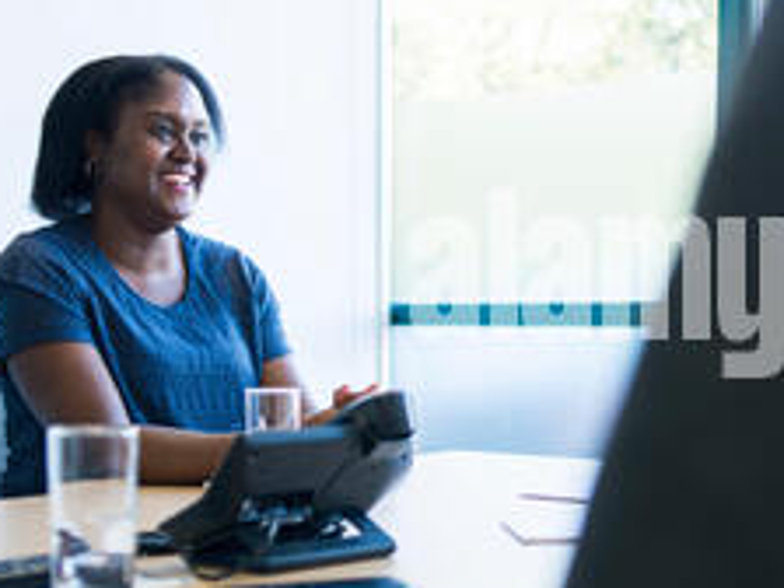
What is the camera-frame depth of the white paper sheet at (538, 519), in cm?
183.5
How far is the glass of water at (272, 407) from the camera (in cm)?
201.6
